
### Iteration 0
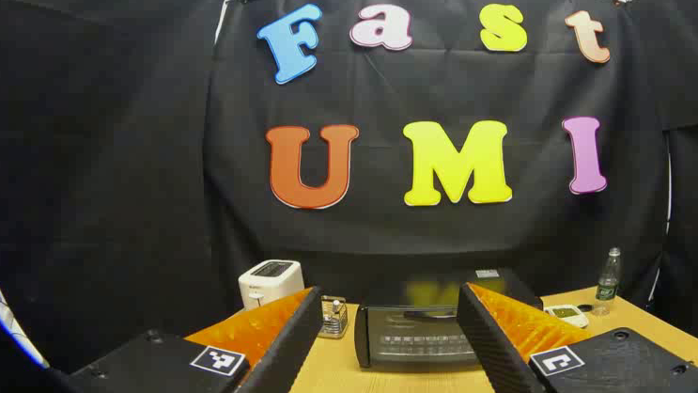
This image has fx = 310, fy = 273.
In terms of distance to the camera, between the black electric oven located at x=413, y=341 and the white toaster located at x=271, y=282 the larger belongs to the white toaster.

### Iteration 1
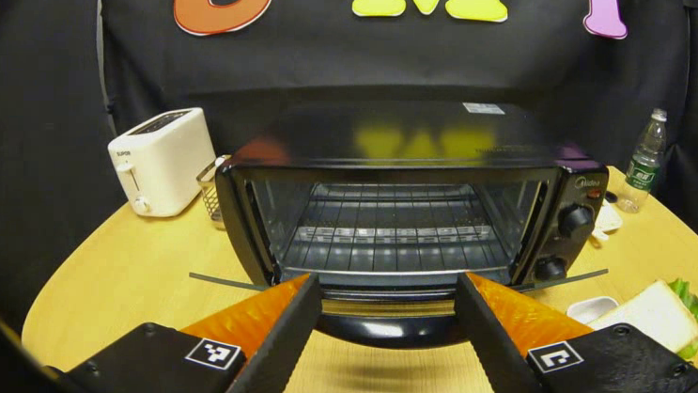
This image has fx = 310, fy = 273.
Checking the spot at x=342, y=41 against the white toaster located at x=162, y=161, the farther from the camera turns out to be the spot at x=342, y=41.
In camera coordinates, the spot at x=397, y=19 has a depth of 482 mm.
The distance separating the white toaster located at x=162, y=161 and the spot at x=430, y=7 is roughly 581 mm.
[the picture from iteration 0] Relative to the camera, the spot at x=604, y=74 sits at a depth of 658 mm.
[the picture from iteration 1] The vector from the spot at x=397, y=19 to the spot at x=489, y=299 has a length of 574 mm.
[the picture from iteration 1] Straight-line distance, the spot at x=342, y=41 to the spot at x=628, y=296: 678 mm.
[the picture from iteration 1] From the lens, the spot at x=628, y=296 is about 229 mm away.
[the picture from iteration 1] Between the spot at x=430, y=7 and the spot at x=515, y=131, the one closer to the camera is the spot at x=515, y=131.
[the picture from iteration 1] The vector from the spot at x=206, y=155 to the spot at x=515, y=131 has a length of 542 mm.
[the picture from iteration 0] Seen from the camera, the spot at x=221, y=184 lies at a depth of 967 mm.
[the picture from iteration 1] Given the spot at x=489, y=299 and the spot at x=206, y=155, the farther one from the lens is the spot at x=206, y=155.
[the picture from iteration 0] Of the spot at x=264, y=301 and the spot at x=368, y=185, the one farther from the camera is the spot at x=368, y=185.
